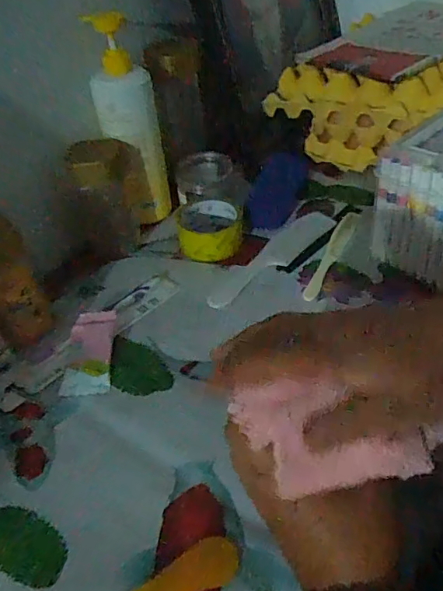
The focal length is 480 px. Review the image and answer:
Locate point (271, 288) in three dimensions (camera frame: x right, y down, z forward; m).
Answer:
(0.062, -0.008, 0.586)

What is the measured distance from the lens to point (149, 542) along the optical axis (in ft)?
1.242

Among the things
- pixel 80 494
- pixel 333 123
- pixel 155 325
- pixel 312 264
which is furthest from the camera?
pixel 333 123

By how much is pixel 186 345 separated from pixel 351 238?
27.9 centimetres

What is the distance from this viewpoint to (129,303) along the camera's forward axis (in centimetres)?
57.8

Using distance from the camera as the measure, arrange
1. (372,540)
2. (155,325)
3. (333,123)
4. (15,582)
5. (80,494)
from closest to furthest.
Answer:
(372,540)
(15,582)
(80,494)
(155,325)
(333,123)

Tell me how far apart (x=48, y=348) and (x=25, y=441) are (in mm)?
105

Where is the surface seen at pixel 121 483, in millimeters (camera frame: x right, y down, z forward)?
(-88, 166, 421)

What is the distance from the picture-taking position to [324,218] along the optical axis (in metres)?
0.685

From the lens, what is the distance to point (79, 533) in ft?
1.284

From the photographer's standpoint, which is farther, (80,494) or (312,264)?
(312,264)

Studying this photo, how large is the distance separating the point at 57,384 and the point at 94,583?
0.202m

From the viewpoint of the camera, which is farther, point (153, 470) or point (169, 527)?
point (153, 470)

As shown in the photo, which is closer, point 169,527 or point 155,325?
point 169,527

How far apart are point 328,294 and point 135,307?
234 mm

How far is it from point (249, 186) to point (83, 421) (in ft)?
1.428

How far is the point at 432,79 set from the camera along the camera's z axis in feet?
2.052

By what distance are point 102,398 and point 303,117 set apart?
53.2 cm

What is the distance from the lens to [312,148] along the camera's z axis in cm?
79.1

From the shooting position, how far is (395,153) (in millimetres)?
509

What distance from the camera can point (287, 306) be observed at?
1.851 feet

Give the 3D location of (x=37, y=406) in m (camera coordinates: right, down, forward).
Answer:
(-0.188, 0.113, 0.486)

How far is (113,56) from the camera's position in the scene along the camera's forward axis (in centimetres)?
56.7
